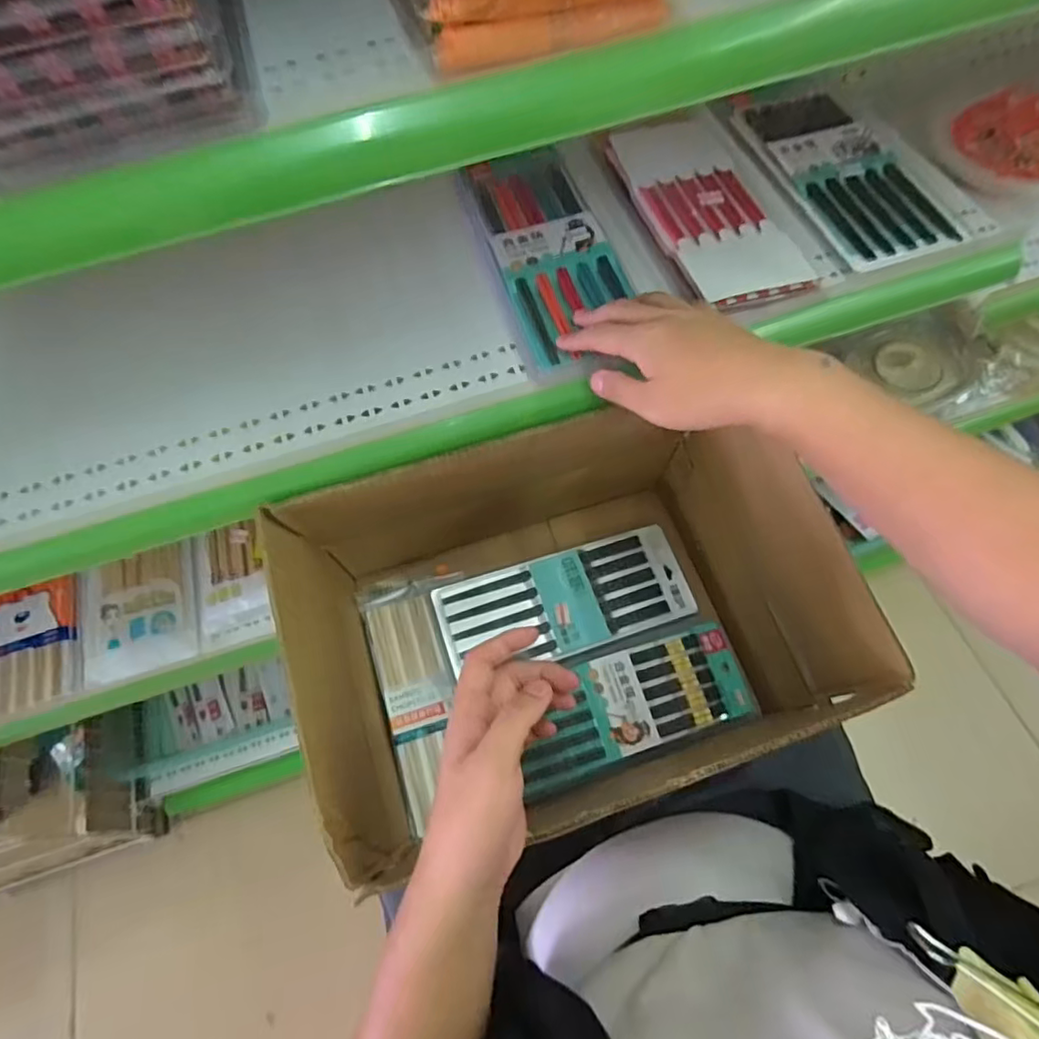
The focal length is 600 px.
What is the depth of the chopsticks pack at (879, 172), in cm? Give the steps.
Opposite edges: (732, 107), (998, 229)
Real span ~ 29.1 cm
Span in the image = sqrt((998 - 732)**2 + (229 - 107)**2) = 293 px
Depth = focal length * real span / span in the image = 600 * 29.1 / 293 = 59.6 cm
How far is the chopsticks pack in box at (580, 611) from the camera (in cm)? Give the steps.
Opposite edges: (442, 640), (683, 571)
Real span ~ 28.6 cm
Span in the image = sqrt((683 - 442)**2 + (640 - 571)**2) = 251 px
Depth = focal length * real span / span in the image = 600 * 28.6 / 251 = 68.4 cm
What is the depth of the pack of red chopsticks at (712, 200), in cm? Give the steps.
Opposite edges: (646, 123), (765, 301)
Real span ~ 20.4 cm
Span in the image = sqrt((765 - 646)**2 + (301 - 123)**2) = 214 px
Depth = focal length * real span / span in the image = 600 * 20.4 / 214 = 57.2 cm
